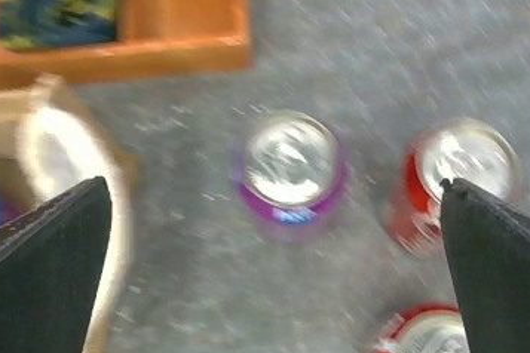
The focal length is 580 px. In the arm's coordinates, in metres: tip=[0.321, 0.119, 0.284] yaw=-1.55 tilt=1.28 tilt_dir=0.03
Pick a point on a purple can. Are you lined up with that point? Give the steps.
Purple can: pixel (288, 172)
Spot straight below the gripper: (294, 305)
Offset right in the image ≈ 0.000 m
Offset up in the image ≈ 0.058 m
Image right, in the arm's axes = (cos(yaw), sin(yaw)) = (cos(-1.55), sin(-1.55)) = (0.021, -1.000)
Image up, in the arm's axes = (-sin(yaw), cos(yaw)) = (1.000, 0.021)
Move = offset right × image right + offset up × image up = 0.000 × (0.021, -1.000) + 0.058 × (1.000, 0.021) = (0.058, 0.001) m
Goal = tip + move = (0.321, 0.119) + (0.058, 0.001) = (0.379, 0.120) m
Length of the move = √(0.058² + 0.001²) = 0.058 m
Lined up (within 0.02 m)? 0.058 ≥ 0.02, so no
